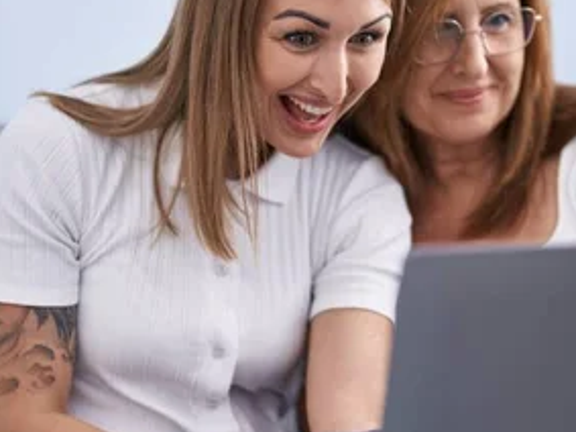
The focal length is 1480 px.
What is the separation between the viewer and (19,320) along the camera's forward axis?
138cm

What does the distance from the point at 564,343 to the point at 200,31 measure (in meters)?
0.55

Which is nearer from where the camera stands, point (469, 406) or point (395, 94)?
point (469, 406)

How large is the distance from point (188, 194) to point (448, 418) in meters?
0.53

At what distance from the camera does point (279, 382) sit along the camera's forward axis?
5.14 ft

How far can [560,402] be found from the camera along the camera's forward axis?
3.37ft

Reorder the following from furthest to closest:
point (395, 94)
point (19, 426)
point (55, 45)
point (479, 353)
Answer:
point (55, 45) → point (395, 94) → point (19, 426) → point (479, 353)

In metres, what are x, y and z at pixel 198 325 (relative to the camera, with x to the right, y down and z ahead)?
(-0.09, 0.11, 1.45)

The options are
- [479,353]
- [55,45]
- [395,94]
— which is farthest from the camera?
[55,45]

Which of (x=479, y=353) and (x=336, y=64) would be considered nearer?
(x=479, y=353)

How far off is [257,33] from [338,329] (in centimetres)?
31

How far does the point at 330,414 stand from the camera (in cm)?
146

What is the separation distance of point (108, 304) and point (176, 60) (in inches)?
9.7

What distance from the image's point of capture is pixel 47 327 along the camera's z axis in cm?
139

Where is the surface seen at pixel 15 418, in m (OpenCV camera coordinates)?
(-0.25, 0.19, 1.37)

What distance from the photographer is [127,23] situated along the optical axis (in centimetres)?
203

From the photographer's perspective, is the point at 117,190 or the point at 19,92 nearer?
the point at 117,190

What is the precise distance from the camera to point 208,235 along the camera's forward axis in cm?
146

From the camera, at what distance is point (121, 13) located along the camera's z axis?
2025 millimetres

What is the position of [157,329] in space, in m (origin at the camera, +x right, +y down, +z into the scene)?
(-0.13, 0.11, 1.44)

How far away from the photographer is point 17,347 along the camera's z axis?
1379mm

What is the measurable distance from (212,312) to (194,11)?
29cm

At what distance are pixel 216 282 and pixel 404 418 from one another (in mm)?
516
